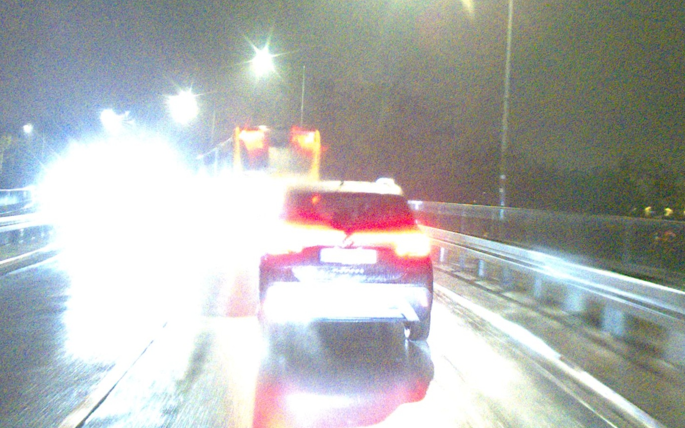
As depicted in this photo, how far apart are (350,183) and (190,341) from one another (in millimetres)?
2371

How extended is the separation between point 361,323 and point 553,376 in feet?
5.41

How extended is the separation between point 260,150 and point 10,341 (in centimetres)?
1458

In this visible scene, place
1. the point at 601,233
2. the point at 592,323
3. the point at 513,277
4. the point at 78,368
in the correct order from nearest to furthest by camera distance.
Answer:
the point at 78,368 < the point at 592,323 < the point at 513,277 < the point at 601,233

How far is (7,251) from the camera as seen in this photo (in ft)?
59.7

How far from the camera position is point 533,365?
699 centimetres

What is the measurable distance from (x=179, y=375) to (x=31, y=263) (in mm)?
10434

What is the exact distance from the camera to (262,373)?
6.92 meters

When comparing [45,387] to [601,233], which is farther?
[601,233]

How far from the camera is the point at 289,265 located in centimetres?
701

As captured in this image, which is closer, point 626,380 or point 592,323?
point 626,380

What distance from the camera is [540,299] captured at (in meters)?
10.4

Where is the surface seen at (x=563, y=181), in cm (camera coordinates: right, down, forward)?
(1573, -225, 5756)

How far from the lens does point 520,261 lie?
34.6ft

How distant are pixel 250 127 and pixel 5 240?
22.6 ft

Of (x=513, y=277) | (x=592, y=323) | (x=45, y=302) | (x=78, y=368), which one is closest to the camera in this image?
(x=78, y=368)

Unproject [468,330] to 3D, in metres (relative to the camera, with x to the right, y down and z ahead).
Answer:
(1.24, 1.09, 7.99)

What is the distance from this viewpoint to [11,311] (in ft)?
32.6

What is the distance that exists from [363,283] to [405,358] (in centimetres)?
73

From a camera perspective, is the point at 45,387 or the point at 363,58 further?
the point at 363,58

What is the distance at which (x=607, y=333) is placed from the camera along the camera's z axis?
7975 millimetres

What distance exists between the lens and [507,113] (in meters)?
21.4

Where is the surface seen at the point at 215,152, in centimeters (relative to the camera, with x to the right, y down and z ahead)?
(-467, -216, 2989)
